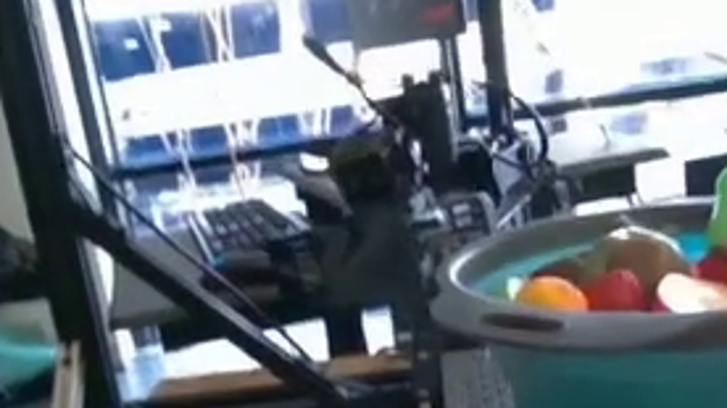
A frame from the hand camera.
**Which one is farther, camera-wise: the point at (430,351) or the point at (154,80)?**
the point at (154,80)

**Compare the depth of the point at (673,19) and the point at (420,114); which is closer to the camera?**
the point at (420,114)

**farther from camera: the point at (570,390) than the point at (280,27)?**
nope

